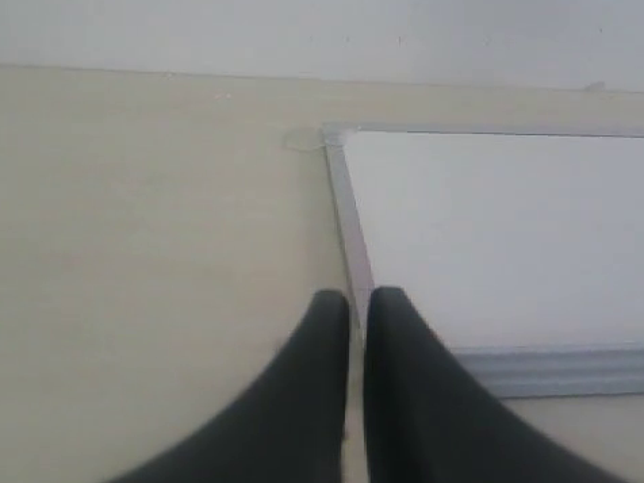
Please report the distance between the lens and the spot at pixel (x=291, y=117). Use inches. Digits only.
23.7
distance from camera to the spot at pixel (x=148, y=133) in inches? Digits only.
22.2
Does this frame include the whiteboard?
Yes.
